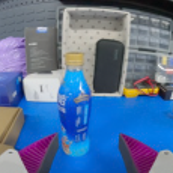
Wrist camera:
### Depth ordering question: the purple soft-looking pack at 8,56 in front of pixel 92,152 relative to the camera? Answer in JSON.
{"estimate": false}

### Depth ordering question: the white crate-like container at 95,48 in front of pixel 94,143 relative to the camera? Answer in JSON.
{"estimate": false}

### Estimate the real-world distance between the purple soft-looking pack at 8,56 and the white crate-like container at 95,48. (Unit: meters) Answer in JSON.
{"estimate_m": 0.39}

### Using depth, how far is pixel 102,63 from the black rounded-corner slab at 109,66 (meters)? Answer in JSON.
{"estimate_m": 0.03}

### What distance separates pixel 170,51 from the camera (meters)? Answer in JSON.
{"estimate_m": 0.55}

